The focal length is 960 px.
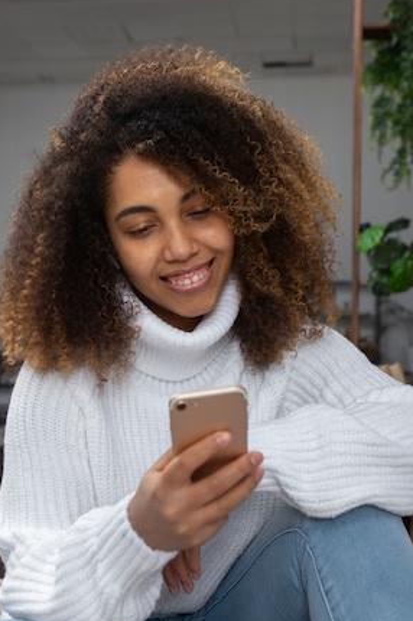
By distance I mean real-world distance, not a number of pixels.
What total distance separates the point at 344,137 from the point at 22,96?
118 inches

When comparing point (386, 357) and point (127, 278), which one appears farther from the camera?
point (386, 357)

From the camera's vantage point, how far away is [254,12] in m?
6.79

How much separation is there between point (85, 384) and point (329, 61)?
23.6ft

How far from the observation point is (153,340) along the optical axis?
47.0 inches

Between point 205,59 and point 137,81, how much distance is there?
0.51 ft

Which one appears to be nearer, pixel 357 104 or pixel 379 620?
pixel 379 620

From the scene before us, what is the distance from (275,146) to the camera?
1.31m

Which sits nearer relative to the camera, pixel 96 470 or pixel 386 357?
pixel 96 470

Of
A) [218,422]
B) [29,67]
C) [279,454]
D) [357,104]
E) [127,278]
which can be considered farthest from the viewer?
[29,67]

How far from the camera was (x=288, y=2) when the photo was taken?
21.7ft

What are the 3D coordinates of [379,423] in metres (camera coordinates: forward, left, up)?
(1.15, -0.21, -0.14)

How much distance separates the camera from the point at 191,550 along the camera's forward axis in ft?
3.65

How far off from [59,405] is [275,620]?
0.36 m

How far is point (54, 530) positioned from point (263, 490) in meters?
0.25

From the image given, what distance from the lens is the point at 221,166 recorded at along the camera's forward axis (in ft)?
4.06

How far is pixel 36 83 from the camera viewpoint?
28.7 ft

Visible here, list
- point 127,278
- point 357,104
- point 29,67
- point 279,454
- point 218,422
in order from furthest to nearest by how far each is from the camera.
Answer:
point 29,67, point 357,104, point 127,278, point 279,454, point 218,422

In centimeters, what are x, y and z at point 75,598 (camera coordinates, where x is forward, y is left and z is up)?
(101, 14, -30)

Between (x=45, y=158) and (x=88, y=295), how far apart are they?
217 mm

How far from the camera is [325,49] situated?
7.64 metres

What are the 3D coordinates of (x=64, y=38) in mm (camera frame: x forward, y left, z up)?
(7365, 1100, 2106)

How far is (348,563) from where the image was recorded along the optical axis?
3.32ft
